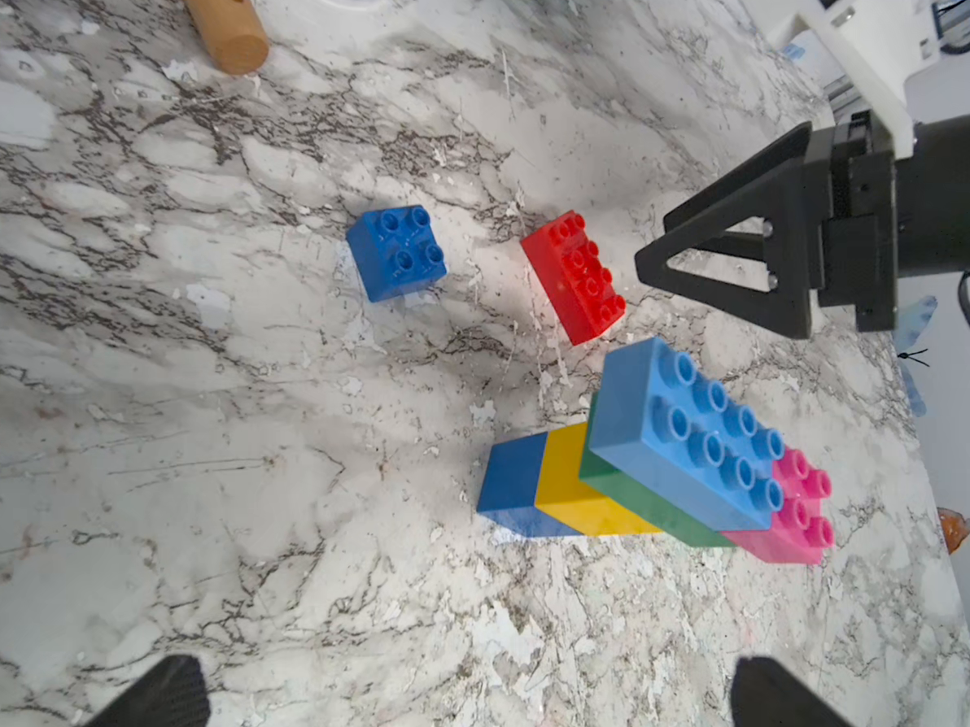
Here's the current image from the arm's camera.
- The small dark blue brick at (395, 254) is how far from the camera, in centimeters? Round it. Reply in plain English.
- In this image, the depth of the small dark blue brick at (395, 254) is roughly 23 centimeters.
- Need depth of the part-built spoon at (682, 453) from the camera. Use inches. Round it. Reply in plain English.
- Relative to the camera, the part-built spoon at (682, 453) sits at a depth of 6 inches.
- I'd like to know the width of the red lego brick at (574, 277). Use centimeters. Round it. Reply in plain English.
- Edge to edge, the red lego brick at (574, 277) spans 3 centimeters.
